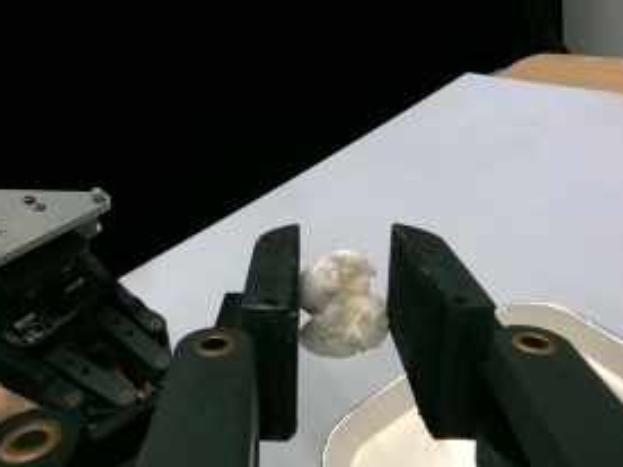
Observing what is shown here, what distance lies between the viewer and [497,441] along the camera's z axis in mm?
67

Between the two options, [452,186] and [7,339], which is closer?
[7,339]

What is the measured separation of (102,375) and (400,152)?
0.37m

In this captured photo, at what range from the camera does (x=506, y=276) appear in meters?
0.31

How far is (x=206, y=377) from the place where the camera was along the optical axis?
0.06 m

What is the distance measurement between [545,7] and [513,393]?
4.547 ft

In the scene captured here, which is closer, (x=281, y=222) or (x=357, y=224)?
(x=357, y=224)

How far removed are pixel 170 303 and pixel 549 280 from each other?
0.31 meters

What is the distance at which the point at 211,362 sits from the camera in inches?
2.63

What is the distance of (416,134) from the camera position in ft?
1.72

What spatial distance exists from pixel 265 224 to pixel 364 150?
14.0 cm

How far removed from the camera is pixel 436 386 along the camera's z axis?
77mm

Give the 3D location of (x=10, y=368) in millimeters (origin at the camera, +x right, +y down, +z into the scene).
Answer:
(-131, 59, 210)

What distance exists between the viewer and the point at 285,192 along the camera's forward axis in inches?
20.98

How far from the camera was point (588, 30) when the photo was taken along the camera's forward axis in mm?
1161

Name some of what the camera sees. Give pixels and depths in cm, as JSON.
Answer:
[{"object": "tray", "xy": [346, 438], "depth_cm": 25.0}]

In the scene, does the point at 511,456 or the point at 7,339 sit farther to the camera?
the point at 7,339

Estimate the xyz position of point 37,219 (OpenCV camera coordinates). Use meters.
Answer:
(-0.113, -0.006, 0.199)
